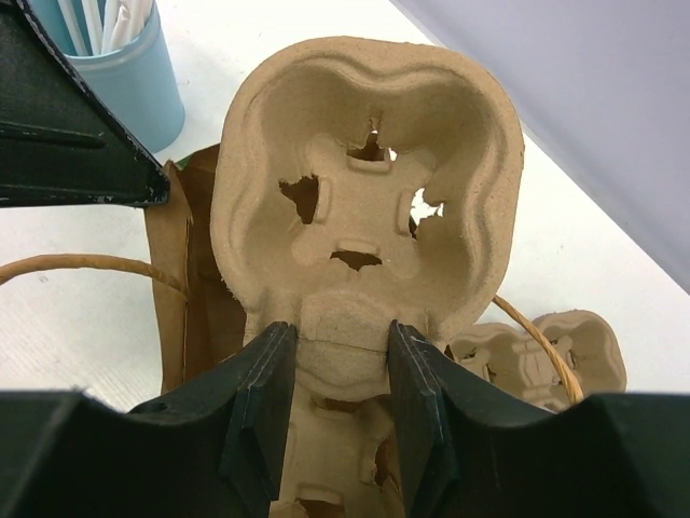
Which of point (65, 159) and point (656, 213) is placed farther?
point (656, 213)

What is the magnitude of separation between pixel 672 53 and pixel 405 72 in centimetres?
44.8

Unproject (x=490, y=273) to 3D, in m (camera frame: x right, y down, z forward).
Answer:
(0.049, 0.005, 0.141)

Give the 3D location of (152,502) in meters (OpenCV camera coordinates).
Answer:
(-0.021, 0.027, 0.047)

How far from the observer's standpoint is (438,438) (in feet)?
0.226

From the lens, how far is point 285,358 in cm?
11.6

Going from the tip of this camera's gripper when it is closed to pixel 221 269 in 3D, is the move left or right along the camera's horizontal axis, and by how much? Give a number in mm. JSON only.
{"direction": "left", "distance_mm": 39}

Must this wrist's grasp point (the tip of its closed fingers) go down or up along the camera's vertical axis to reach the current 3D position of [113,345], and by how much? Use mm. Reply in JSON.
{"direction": "down", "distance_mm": 68}

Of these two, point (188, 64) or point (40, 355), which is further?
point (188, 64)

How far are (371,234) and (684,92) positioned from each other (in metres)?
0.467

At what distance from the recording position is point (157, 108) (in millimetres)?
421

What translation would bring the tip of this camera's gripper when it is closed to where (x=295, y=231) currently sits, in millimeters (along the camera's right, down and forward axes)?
(-16, -29, 24)

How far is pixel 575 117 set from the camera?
55.1 cm

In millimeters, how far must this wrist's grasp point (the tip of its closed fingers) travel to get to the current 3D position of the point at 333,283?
12

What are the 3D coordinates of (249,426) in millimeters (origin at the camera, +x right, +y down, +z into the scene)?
(-17, 30, 76)

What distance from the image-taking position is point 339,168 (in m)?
0.177

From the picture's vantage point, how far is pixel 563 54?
0.508 meters

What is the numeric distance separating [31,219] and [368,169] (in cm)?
41.5

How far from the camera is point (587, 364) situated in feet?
1.551

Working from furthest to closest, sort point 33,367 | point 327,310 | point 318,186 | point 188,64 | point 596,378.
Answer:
1. point 188,64
2. point 596,378
3. point 33,367
4. point 318,186
5. point 327,310

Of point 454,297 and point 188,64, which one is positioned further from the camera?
point 188,64

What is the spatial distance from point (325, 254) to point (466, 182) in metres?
0.061

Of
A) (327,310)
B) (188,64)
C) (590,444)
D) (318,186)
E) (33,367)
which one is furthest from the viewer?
(188,64)

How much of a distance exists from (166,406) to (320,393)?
0.272 ft

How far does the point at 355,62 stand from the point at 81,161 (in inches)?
4.29

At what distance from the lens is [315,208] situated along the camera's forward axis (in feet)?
0.580

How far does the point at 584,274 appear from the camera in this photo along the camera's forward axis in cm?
54.3
